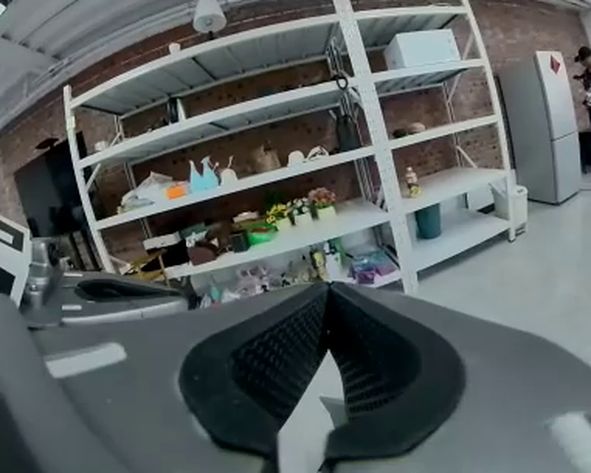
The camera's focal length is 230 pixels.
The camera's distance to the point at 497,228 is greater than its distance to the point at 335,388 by 29 cm.
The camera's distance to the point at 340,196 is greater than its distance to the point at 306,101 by 62 cm.
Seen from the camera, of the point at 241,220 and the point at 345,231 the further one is the point at 241,220.
